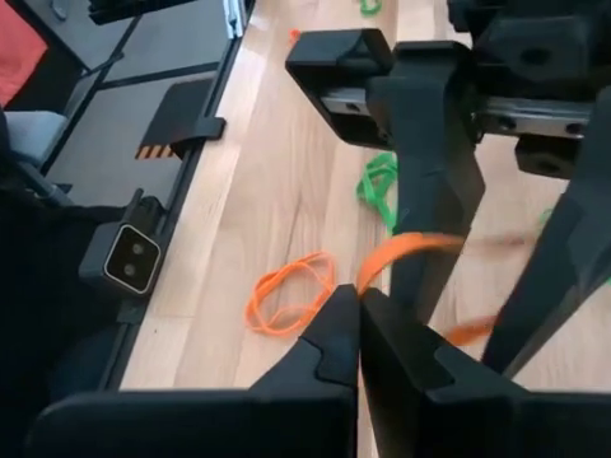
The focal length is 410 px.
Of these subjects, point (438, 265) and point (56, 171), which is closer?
point (438, 265)

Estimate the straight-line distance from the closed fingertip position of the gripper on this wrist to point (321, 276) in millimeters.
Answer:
182

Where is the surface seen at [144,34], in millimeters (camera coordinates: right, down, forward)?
(-912, -1101, 2367)

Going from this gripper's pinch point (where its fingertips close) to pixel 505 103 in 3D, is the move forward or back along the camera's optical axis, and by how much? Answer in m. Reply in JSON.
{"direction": "forward", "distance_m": 0.018}

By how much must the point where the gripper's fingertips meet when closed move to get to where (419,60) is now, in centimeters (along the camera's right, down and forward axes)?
(2.1, -7.2, 1.9)

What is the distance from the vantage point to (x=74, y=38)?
2.594m

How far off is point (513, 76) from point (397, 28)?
0.329m

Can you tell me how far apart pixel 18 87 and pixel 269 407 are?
230.7 cm

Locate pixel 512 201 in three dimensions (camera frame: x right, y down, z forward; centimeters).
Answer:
(14.0, -1.8, 27.2)

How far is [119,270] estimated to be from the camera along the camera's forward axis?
303mm

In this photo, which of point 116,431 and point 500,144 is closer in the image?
point 116,431

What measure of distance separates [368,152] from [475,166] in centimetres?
20.1

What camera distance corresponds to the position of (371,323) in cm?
8.4

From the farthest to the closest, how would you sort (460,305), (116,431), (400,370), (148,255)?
(148,255) > (460,305) > (400,370) > (116,431)

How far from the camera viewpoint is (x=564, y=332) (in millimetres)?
222

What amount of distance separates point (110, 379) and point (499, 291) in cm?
27.7

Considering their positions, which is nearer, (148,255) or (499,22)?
(499,22)

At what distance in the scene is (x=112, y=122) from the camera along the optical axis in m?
1.988

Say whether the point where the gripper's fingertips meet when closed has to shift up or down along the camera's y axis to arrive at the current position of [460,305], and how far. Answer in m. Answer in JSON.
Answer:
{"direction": "down", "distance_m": 0.028}

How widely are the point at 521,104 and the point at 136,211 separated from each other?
29.6 cm

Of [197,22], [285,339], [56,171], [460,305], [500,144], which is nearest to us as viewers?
[460,305]

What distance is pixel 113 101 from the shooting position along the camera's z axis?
2.090 m

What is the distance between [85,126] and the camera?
204.6cm

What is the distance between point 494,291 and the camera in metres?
0.246

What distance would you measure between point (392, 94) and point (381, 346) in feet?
0.260

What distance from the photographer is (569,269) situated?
0.092 meters

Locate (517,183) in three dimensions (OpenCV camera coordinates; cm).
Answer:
(14.6, -3.1, 27.8)
